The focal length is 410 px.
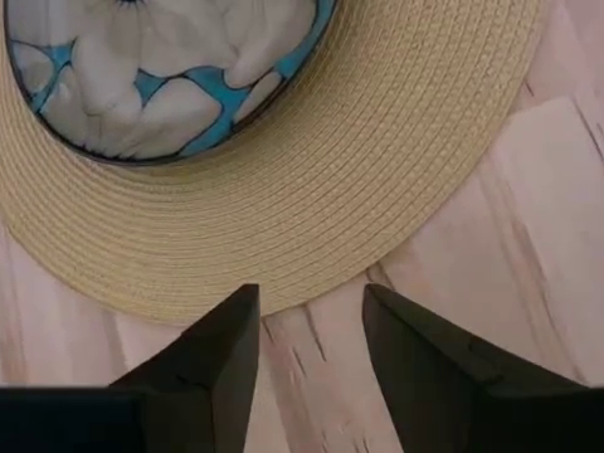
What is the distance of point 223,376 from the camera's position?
2.39 inches

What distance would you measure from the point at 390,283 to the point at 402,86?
92mm

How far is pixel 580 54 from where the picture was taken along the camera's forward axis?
0.581 feet

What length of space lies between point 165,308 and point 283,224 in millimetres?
84

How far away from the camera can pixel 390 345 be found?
0.09 m

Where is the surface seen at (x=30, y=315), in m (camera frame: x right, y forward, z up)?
(-0.178, 0.255, -0.058)

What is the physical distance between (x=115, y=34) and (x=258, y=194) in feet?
0.43

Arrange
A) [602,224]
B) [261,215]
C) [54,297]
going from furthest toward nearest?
[54,297]
[261,215]
[602,224]

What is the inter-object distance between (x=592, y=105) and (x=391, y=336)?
0.15 meters

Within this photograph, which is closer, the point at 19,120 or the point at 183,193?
the point at 183,193

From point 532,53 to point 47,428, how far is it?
0.692 feet

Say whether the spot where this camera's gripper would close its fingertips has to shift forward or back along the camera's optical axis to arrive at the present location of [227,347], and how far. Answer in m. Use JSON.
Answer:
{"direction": "back", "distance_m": 0.041}

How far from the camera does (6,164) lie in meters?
0.27

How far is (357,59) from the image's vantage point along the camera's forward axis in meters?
0.20

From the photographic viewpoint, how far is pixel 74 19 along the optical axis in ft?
0.79

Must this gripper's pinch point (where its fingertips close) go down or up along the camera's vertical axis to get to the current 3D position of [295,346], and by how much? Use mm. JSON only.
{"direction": "down", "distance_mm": 41}

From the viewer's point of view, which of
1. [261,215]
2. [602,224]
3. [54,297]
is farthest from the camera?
[54,297]

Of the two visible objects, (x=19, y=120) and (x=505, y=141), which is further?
(x=19, y=120)

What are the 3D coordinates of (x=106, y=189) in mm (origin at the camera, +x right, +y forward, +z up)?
(-119, 240, 23)

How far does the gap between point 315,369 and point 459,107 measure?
0.458 ft

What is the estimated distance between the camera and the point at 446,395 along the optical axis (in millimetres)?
68

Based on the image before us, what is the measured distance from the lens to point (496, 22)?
18.5 cm

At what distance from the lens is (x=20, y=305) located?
258mm

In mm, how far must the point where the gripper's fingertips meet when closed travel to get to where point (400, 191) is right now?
100

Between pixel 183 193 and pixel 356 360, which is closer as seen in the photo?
pixel 356 360

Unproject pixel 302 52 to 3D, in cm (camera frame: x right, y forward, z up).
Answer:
(0.0, 18.5, 7.9)

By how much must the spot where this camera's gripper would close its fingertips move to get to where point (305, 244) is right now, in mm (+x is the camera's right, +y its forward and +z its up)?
(-2, 95, 10)
